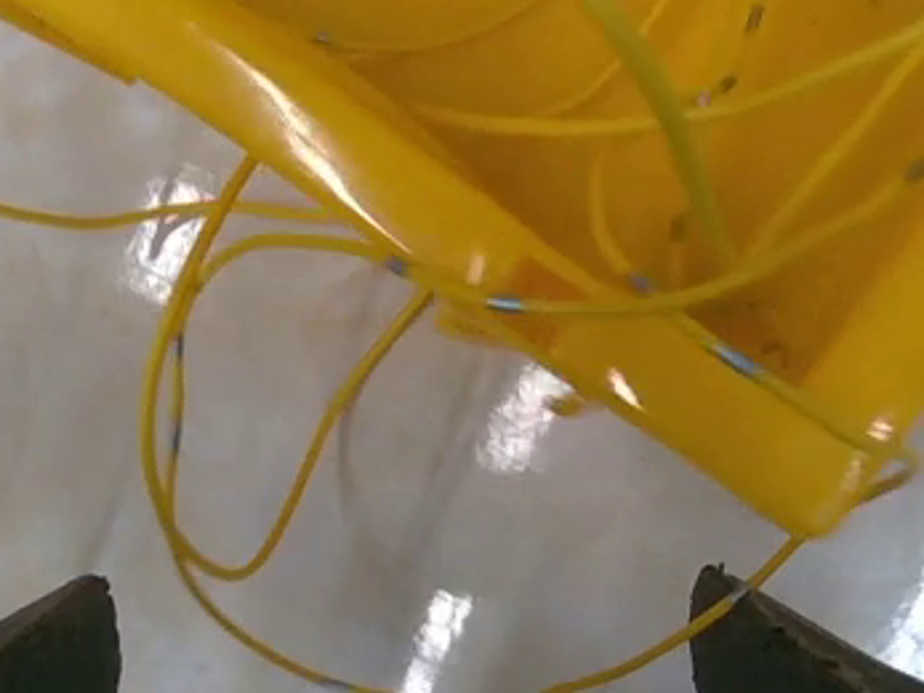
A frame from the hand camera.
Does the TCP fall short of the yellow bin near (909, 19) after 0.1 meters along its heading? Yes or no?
no
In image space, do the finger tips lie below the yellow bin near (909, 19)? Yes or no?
yes
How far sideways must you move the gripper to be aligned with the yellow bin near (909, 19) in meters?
right: 0.078 meters
